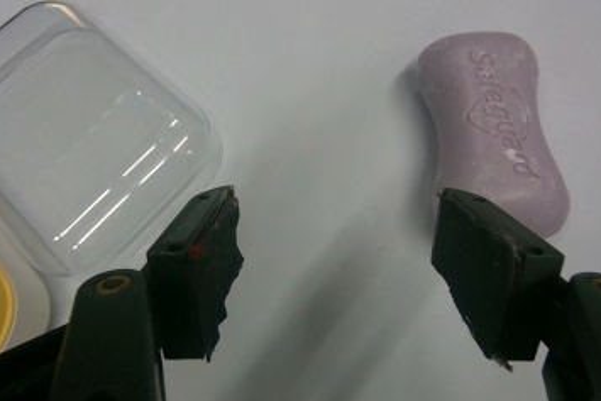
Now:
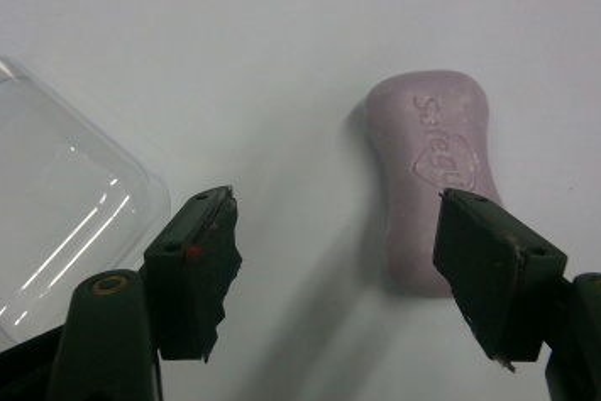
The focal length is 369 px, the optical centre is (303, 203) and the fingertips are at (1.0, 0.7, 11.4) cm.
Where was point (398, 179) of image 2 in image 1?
[451, 127]
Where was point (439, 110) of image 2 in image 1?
[493, 65]
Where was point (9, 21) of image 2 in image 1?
out of view
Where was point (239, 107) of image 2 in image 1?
[292, 65]
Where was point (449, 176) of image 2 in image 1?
[502, 125]
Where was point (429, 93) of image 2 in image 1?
[484, 49]
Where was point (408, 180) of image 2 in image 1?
[462, 127]
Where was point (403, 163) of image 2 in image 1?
[457, 111]
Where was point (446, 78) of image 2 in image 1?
[500, 37]
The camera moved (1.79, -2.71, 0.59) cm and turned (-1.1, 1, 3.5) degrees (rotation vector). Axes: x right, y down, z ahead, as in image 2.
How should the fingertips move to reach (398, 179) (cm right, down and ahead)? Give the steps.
In image 1: (451, 127)
Lens distortion: small
Corrected for the turn = (451, 127) rotated by (1.1, -1, -3.5) degrees = (439, 111)
Shift in y = 111 − 179 = -68 px
Pixels from centre = 111 − 203 = -92 px
Depth = (focal length × move down − pixels from centre × move ahead) ÷ shift = (369 × (-2.71) − (-92) × 0.59) ÷ (-68) = (-999.99 − (-54.28)) ÷ (-68) = -945.71 ÷ (-68) = 13.9 cm
Right of the camera = (x − centre x) × depth ÷ focal length = (398 − 303) × 13.9 ÷ 369 = 3.6 cm
Down from the camera = (y − centre y) × depth ÷ focal length = (179 − 203) × 13.9 ÷ 369 = -0.9 cm
Offset = (right, down, depth) − fingertips = (3.6, -0.9, 13.9) − (1.0, 0.7, 11.4) = (2.6, -1.6, 2.5) cm
Is that point where the fingertips would close? no
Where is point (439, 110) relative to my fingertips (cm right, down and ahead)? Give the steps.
In image 1: (493, 65)
Lens distortion: small
Corrected for the turn = (493, 65) rotated by (1.1, -1, -3.5) degrees = (477, 47)
Shift in y = 47 − 110 = -63 px
Pixels from centre = 47 − 203 = -156 px
Depth = (focal length × move down − pixels from centre × move ahead) ÷ shift = (369 × (-2.71) − (-156) × 0.59) ÷ (-63) = (-999.99 − (-92.04)) ÷ (-63) = -907.95 ÷ (-63) = 14.4 cm
Right of the camera = (x − centre x) × depth ÷ focal length = (439 − 303) × 14.4 ÷ 369 = 5.3 cm
Down from the camera = (y − centre y) × depth ÷ focal length = (110 − 203) × 14.4 ÷ 369 = -3.6 cm
Offset = (right, down, depth) − fingertips = (5.3, -3.6, 14.4) − (1.0, 0.7, 11.4) = (4.3, -4.3, 3.0) cm
Is that point where the fingertips would close? no
